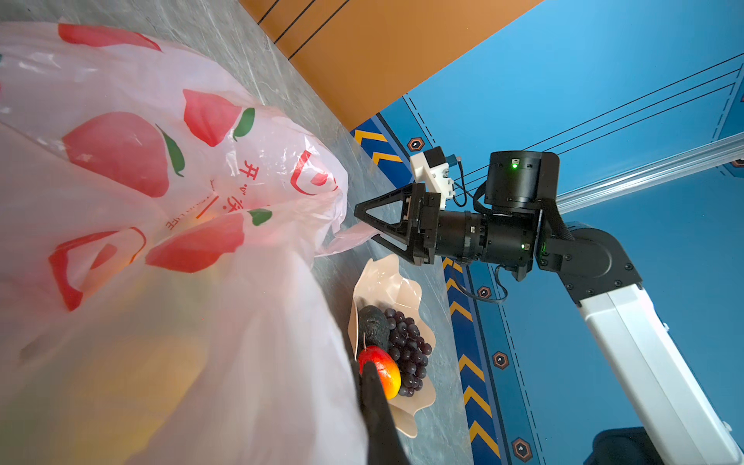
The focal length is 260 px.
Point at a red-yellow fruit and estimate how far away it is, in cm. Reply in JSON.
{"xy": [391, 372], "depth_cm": 36.6}
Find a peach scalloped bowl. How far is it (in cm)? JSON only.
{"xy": [383, 289], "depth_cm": 49.7}
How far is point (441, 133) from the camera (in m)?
0.67
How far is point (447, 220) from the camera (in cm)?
31.8
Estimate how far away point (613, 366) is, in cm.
26.4
